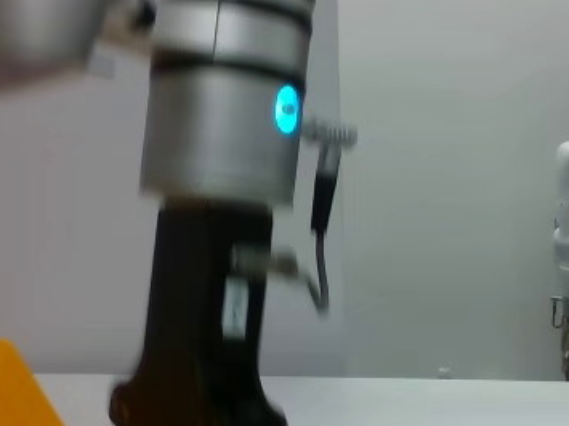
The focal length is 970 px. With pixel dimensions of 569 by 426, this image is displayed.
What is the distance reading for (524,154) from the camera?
2.289 m

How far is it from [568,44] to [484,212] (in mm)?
424

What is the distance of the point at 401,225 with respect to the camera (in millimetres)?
2336

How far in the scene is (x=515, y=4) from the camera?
2263 millimetres

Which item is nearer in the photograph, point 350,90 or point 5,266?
point 5,266

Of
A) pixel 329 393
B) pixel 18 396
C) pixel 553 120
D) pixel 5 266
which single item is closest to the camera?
pixel 18 396

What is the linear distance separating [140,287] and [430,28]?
63.28 inches

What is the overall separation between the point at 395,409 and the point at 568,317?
1578 millimetres

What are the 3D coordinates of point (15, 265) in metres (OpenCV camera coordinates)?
(-0.230, 0.045, 0.836)

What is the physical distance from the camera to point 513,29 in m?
2.268

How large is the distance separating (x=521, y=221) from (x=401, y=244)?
0.284 m

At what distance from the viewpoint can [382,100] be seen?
2.315 meters

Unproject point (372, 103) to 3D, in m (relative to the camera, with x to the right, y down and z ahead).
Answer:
(0.208, -0.259, 2.318)

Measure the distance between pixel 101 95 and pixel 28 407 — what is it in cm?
41.7

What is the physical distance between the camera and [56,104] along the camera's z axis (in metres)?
0.815

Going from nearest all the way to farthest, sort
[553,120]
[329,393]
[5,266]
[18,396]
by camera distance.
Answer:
[18,396], [329,393], [5,266], [553,120]

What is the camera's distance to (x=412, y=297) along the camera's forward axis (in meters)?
2.358

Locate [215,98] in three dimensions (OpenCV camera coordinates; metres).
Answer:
(-0.025, -0.041, 0.352)

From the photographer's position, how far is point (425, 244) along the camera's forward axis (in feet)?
7.663

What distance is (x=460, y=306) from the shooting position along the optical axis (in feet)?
7.710

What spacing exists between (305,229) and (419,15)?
5.178ft

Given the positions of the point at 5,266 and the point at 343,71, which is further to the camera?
the point at 343,71

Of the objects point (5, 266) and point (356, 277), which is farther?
point (356, 277)
